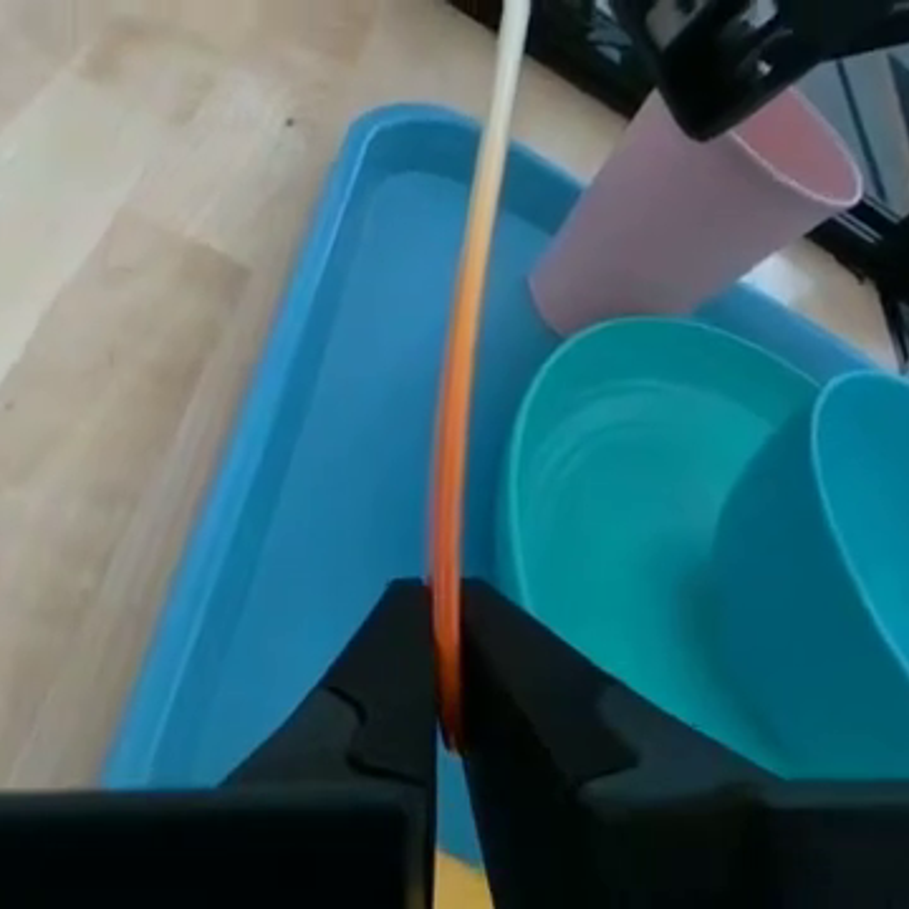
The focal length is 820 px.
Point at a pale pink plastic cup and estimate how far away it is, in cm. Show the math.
Location: (693, 205)
Endpoints: (627, 129), (728, 283)
Span in pixels = sqrt((728 - 627)^2 + (283 - 129)^2) = 184 px
Physical span ≈ 6.8 cm
Distance = focal length * physical span / span in pixels = 820 * 6.8 / 184 = 30.3 cm
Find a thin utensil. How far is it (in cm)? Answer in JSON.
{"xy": [453, 453], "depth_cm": 9.0}
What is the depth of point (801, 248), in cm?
52.2
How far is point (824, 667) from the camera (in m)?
0.22
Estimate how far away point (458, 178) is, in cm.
37.1
